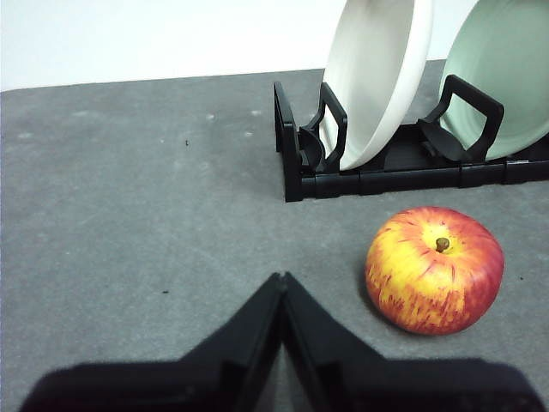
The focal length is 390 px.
Tell me the distance between the camera and the apple at pixel [435, 269]. No need to be exact. -> 21cm
Estimate how far from the lens the spot at [527, 62] is. No need to be exact. -> 37cm
Quick one: the spot at [256, 116] or the spot at [123, 319], which is farther out from the camera? -> the spot at [256, 116]
